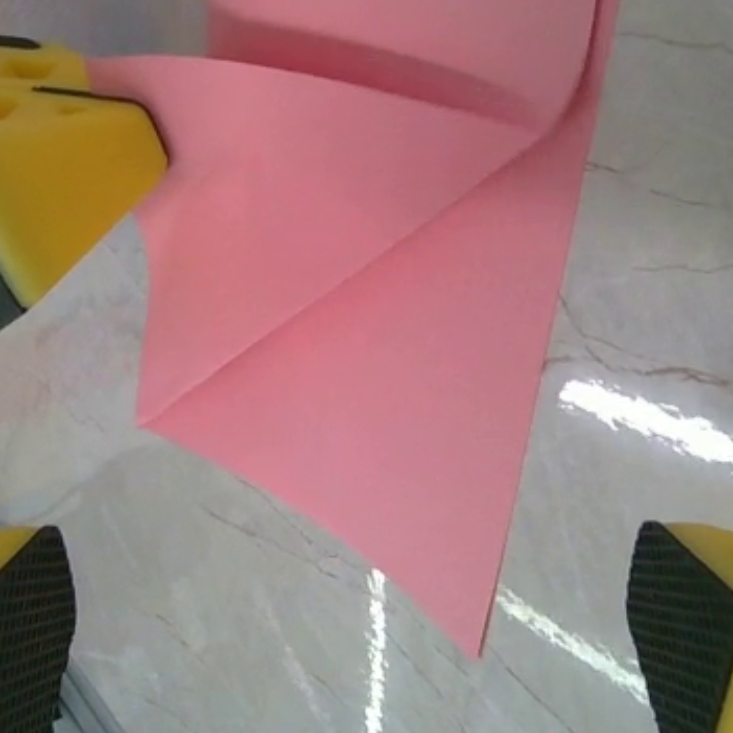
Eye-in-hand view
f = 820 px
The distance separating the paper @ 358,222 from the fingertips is 0.06 metres.
